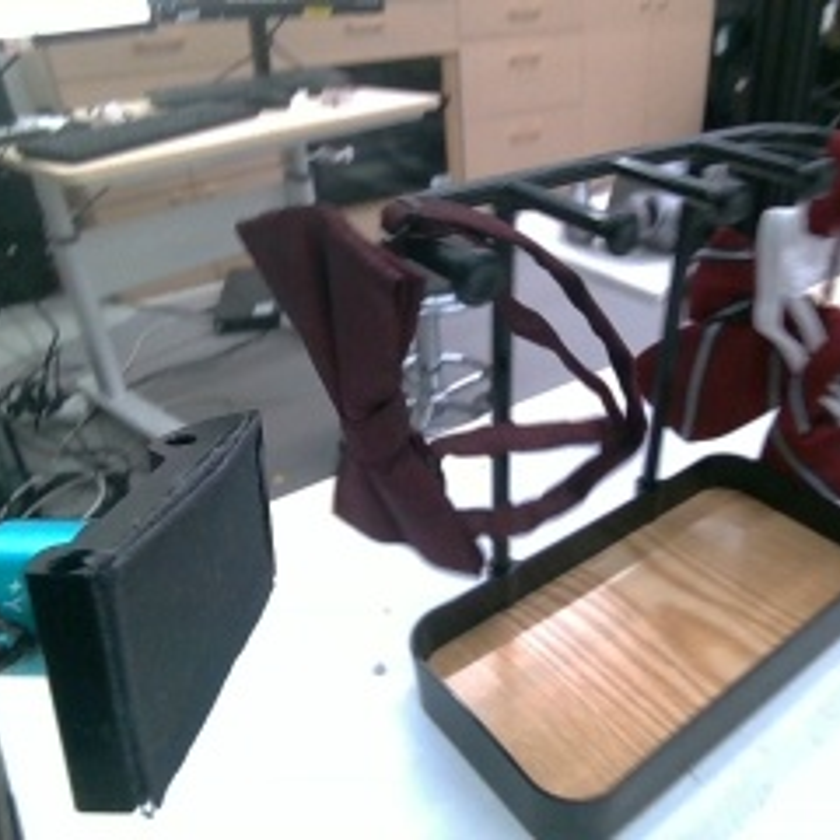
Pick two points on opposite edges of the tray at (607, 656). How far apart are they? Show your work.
True size ≈ 10.3 cm
Edges: (575, 538), (735, 723)
Apparent size = sqrt((735 - 575)^2 + (723 - 538)^2) = 245 px
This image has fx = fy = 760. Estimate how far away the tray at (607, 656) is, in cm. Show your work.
Depth = focal length * true size / apparent size = 760 * 10.3 / 245 = 32.0 cm
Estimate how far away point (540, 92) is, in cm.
290.3
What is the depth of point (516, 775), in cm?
24.0
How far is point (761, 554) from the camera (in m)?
0.349
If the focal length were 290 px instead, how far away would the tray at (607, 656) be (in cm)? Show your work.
Depth = focal length * true size / apparent size = 290 * 10.3 / 245 = 12.2 cm
